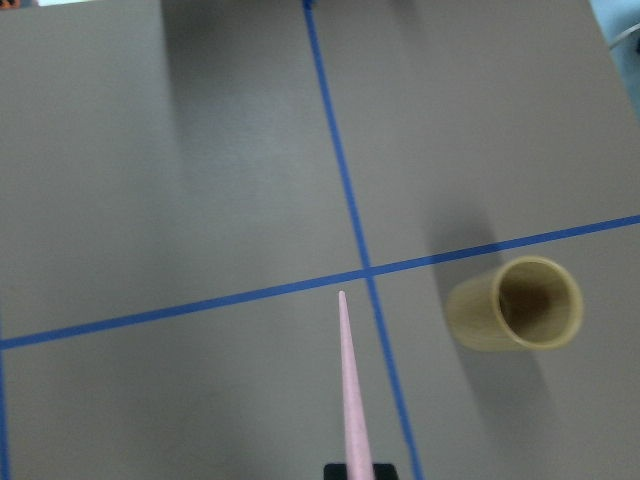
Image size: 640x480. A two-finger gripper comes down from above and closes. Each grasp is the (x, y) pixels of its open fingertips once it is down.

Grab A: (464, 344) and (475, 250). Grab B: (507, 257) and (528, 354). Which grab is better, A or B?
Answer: B

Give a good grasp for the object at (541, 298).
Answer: [[510, 257], [536, 353]]

